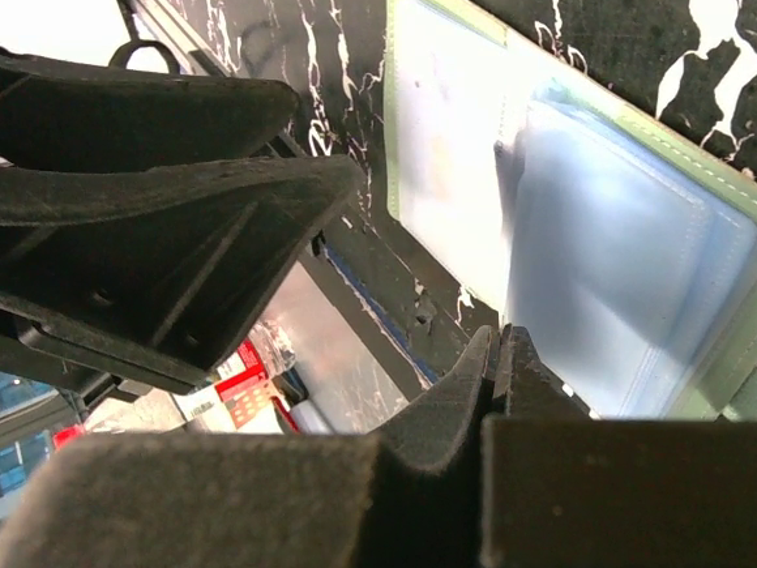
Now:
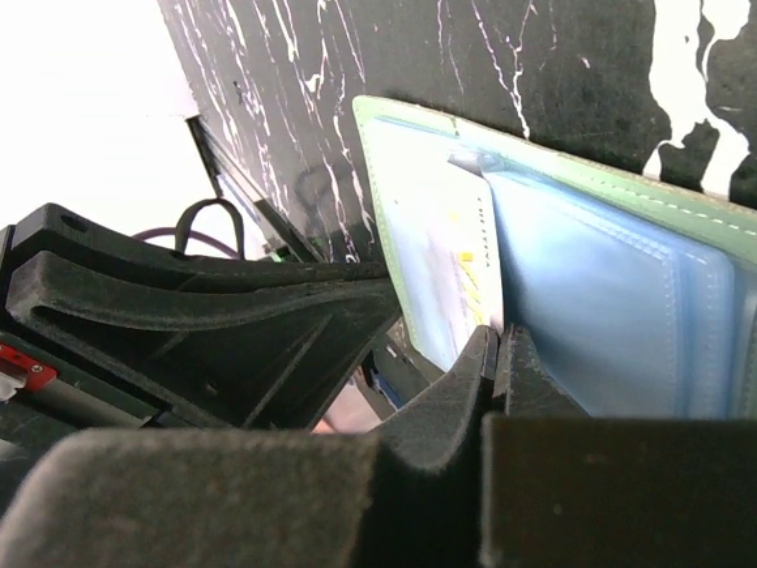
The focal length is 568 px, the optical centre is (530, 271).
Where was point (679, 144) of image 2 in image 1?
[703, 55]
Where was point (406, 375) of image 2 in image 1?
[363, 245]
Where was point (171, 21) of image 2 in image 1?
out of view
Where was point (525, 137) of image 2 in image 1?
[555, 28]
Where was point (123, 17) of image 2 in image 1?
out of view
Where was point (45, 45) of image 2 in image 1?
out of view
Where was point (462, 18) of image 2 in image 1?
out of view
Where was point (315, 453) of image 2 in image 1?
on the gripper
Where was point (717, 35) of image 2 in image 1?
out of view
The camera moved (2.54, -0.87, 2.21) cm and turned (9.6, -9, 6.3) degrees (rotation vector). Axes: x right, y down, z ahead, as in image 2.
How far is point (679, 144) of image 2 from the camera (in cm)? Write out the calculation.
Match in image 1: (703, 55)
Lens distortion: small
Without the rotation = (703, 55) rotated by (-9.6, 9, -6.3) degrees = (774, 127)
Shift in x = 774 - 679 = 95 px
Pixels from centre = 774 - 530 = 244 px
Depth = (focal length · move right - pixels from centre · move ahead) / shift = (568 · 2.54 - 244 · 2.21) / 95 = (1442.72 - 539.24) / 95 = 903.48 / 95 = 9.5 cm
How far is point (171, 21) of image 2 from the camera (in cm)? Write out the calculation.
Match in image 1: out of view, so can't triangulate
Depth by eye ≈ 46.7 cm
